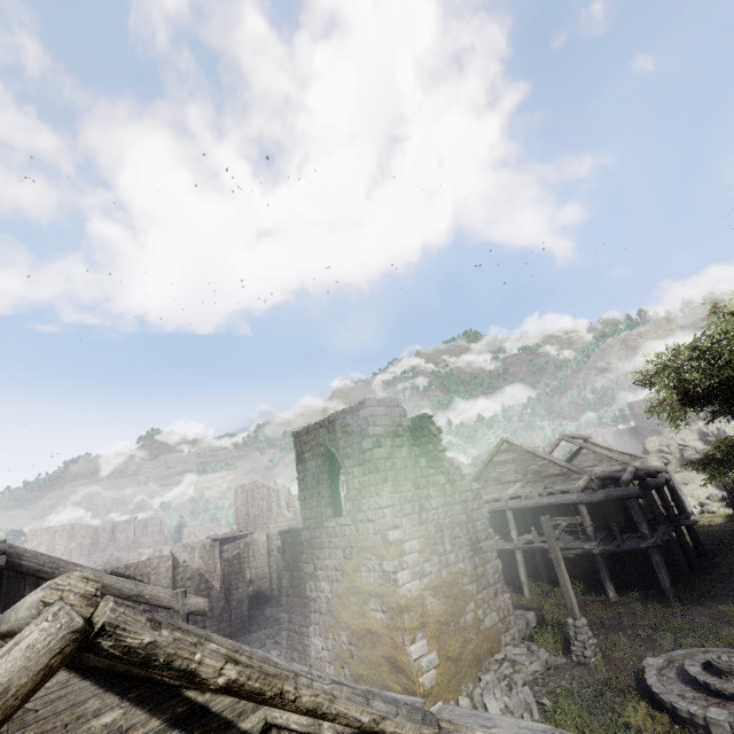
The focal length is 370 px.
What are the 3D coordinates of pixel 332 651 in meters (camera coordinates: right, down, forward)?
(-1.38, 11.27, 14.51)

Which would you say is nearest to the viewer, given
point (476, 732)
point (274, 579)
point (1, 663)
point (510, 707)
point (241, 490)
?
point (1, 663)

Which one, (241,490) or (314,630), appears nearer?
(314,630)

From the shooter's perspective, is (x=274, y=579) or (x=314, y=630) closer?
(x=314, y=630)

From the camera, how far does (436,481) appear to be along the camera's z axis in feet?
49.5

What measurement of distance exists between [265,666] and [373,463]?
32.2ft

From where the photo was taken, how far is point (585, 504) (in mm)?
19281

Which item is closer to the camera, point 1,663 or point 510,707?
point 1,663

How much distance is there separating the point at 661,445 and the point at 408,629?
130 ft

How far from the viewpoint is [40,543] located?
5909 cm

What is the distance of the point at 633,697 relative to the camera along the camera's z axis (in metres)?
10.6

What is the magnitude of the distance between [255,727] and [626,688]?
36.2ft

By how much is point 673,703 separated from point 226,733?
10799 mm

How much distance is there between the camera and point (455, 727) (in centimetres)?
542

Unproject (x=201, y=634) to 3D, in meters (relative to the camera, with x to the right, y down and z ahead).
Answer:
(-1.68, 2.71, 3.71)

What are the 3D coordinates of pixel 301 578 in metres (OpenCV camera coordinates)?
(-3.41, 10.93, 18.95)

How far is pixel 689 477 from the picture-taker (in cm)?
3494

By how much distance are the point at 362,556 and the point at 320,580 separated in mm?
3287

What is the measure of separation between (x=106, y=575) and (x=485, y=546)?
13.9 metres

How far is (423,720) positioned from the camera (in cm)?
530

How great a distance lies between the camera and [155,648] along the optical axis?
3.37 meters

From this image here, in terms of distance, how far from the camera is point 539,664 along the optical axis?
43.2 feet

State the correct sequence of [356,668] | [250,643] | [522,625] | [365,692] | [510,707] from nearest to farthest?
[365,692] < [510,707] < [356,668] < [522,625] < [250,643]
